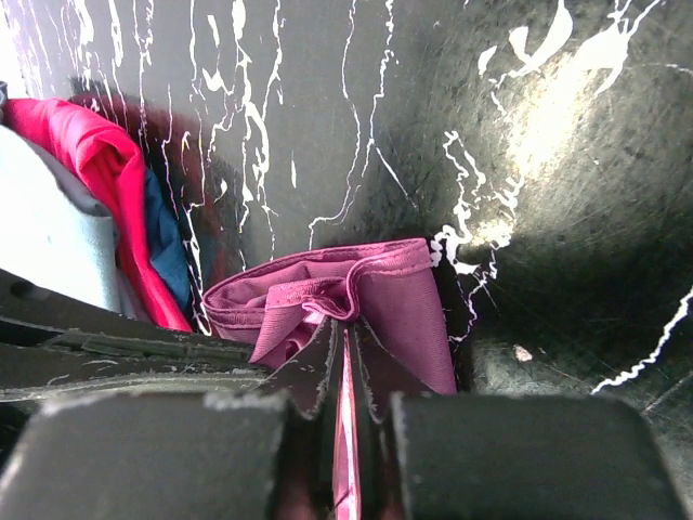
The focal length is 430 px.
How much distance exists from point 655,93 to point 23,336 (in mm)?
167

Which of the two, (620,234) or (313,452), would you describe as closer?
(313,452)

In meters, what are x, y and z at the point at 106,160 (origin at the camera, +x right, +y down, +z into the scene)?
(-0.144, -0.061, 0.248)

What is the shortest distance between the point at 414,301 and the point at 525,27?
0.075 metres

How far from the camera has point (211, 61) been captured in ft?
0.586

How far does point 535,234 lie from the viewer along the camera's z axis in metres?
0.102

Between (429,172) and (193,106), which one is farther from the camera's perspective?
(193,106)

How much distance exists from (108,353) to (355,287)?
0.077 meters

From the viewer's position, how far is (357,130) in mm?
132

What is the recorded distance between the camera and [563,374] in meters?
0.109

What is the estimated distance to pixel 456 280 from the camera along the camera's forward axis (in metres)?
0.124

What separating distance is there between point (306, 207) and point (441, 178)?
63mm

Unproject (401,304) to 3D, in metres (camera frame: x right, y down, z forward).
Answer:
(0.015, 0.012, 0.130)

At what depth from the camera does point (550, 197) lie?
0.317ft

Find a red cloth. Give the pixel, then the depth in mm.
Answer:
[108,163], 249 mm

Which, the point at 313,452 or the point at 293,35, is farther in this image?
the point at 293,35

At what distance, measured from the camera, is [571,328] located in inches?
4.06

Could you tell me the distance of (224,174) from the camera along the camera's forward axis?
202mm
